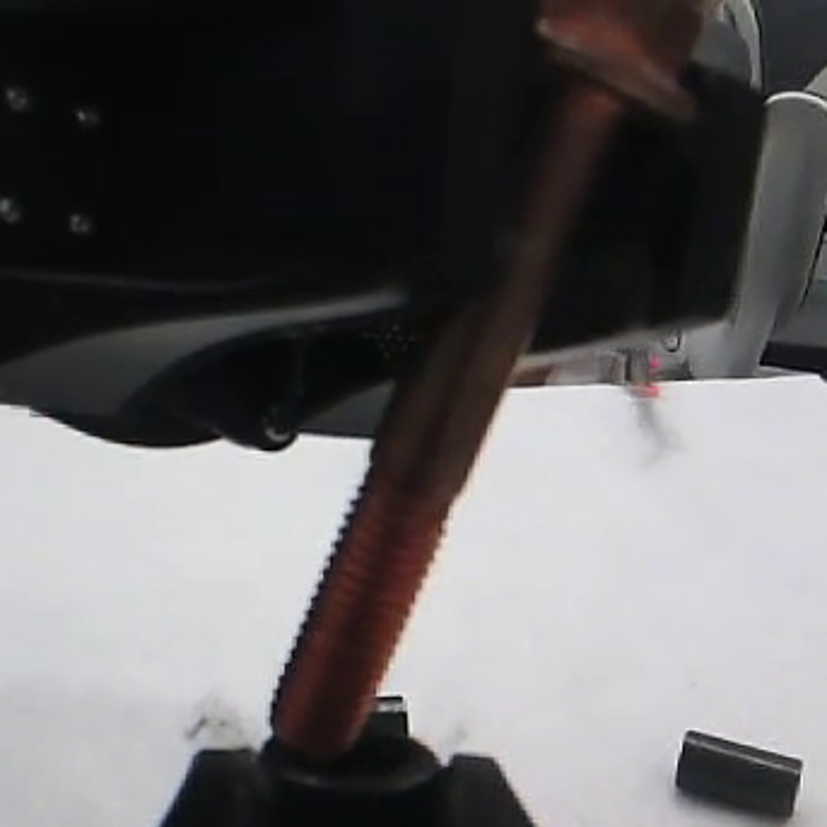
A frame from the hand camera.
Prompt: What depth would a depth sensor at the camera report for the small black sleeve? In metres, please. Digits only.
Response: 0.342

Prompt: Does the width of the small black sleeve exceed 0.046 m? Write 1 for yes and 0 for no.
Response: 0

